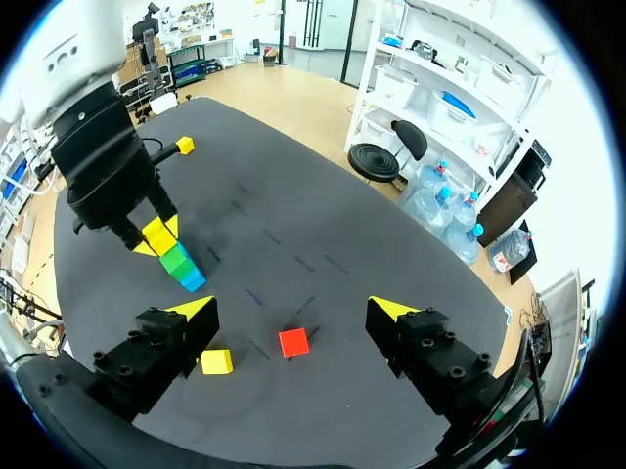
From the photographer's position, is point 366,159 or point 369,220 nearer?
point 369,220

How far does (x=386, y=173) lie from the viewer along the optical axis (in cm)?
101.3

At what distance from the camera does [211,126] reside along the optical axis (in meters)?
0.48

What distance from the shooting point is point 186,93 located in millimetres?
2328

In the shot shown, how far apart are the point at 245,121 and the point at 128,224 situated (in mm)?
444

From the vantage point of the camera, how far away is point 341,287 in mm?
280

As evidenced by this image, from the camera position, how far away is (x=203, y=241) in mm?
301

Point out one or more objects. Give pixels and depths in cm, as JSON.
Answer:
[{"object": "loose red cube", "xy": [293, 342], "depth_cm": 20.8}]

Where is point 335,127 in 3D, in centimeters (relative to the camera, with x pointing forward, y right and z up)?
(187.9, 36.5, 100.3)

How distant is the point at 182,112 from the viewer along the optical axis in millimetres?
536

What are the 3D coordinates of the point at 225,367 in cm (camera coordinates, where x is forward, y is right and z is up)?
(18.2, -8.3, -15.8)

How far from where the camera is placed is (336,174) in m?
0.40

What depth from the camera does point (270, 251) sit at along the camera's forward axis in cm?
30.3

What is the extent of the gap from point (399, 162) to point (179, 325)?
158.9cm

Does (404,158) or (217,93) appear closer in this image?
(404,158)

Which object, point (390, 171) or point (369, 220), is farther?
point (390, 171)

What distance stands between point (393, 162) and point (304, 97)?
179.6cm

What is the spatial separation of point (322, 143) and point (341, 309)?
168.4 cm
